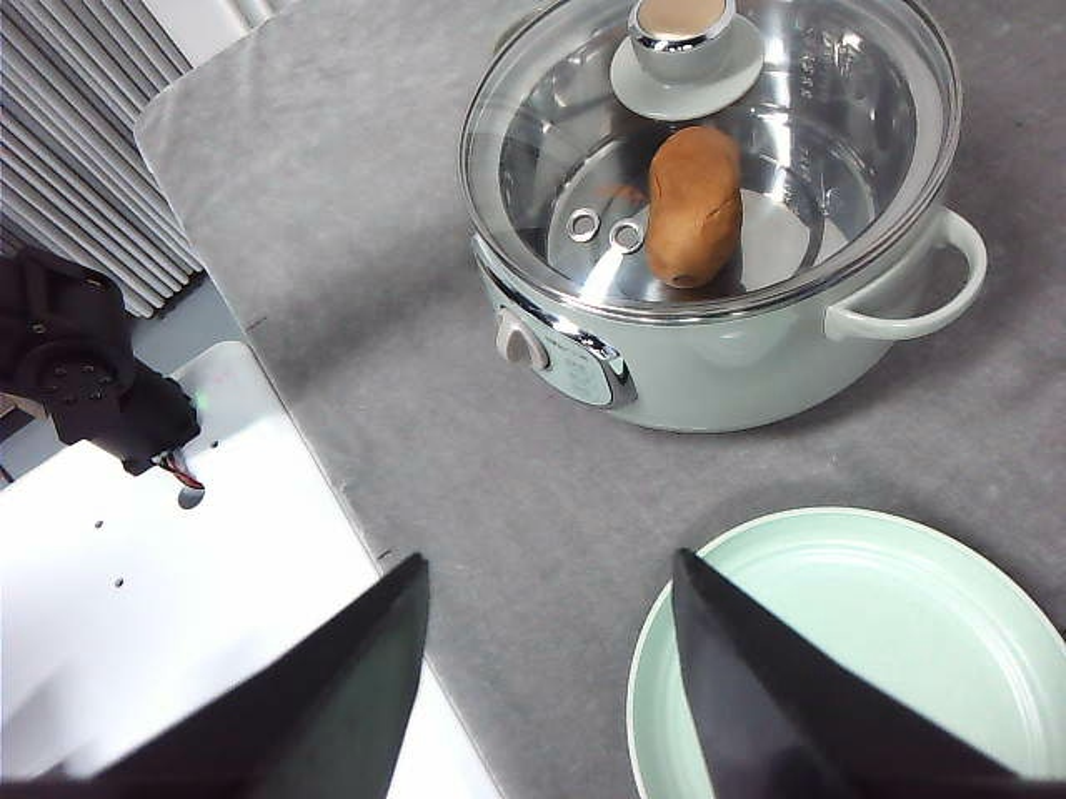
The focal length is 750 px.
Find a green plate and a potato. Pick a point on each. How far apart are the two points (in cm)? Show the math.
Green plate: at (908, 608), depth ≈ 37.2 cm
Potato: at (693, 178), depth ≈ 40.0 cm
Gap across the image ≈ 24.1 cm
Depth gap = 40.0 - 37.2 = 2.8 cm
Total distance = √(gap across the image² + depth gap²) = √(24.1² + 2.8²) = 24.3 cm
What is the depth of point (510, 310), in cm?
38.8
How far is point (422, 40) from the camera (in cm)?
67.5
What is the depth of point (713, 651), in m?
0.099
